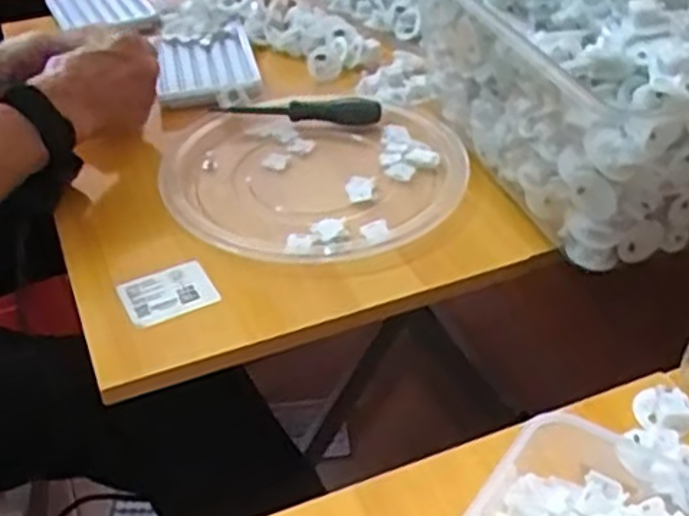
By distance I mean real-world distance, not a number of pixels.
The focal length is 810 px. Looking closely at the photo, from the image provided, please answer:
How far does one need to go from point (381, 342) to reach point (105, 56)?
42.0 cm

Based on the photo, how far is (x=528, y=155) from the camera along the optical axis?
0.575 metres

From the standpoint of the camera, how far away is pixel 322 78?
2.600 feet

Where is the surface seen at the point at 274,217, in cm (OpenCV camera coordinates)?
(-5.3, -3.0, 61.2)

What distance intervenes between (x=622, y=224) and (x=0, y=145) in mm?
405

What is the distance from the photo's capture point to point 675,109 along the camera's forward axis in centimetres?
45.2

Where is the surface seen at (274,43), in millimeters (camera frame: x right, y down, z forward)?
(-73, -223, 849)

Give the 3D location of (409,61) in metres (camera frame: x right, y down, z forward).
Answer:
(0.063, -0.192, 0.795)

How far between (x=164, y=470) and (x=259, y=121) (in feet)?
1.006

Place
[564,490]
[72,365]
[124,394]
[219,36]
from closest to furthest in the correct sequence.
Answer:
[564,490]
[124,394]
[72,365]
[219,36]

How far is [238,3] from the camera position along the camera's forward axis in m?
0.901

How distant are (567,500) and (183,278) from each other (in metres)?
0.298

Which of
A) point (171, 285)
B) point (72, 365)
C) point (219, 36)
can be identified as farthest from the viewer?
point (219, 36)

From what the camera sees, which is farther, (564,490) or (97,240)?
(97,240)

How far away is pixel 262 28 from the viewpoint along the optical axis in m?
0.877

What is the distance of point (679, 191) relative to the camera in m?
0.511

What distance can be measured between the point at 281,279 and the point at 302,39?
14.58 inches

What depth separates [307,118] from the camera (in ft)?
2.341

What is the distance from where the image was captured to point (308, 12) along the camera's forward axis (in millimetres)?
872

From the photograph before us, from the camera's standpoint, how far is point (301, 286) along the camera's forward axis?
55.9cm

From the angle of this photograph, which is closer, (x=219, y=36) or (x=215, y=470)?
(x=215, y=470)

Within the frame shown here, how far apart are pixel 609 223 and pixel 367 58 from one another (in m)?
0.371

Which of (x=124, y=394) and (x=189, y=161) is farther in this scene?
(x=189, y=161)
